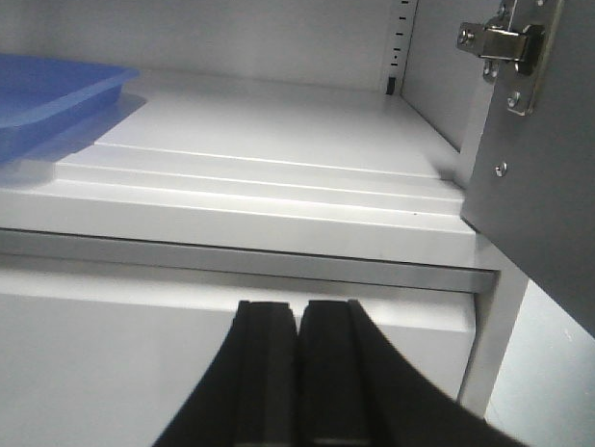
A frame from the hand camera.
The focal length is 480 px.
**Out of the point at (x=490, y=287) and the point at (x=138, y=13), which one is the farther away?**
the point at (x=138, y=13)

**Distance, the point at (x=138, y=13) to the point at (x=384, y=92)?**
14.1in

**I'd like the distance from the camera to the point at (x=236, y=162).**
13.3in

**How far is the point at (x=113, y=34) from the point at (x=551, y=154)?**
24.4in

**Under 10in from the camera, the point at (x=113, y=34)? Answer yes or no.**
no

